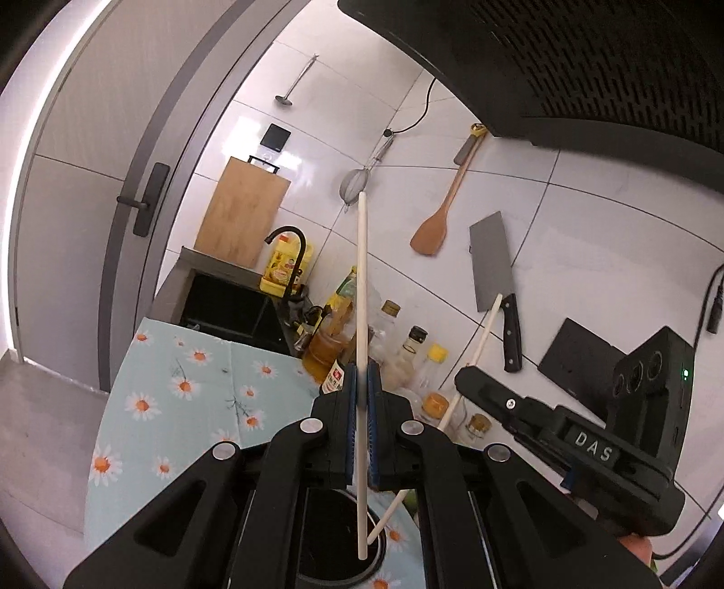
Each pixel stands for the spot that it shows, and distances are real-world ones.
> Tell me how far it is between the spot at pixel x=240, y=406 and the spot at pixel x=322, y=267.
714 millimeters
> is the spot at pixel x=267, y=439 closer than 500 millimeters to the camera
yep
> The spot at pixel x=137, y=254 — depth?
809 millimeters
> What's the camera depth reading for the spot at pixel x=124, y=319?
869 millimeters
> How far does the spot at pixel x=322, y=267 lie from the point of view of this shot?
1075 millimeters
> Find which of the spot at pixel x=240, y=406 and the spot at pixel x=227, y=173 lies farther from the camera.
the spot at pixel x=227, y=173
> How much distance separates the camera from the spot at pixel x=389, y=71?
885 millimeters
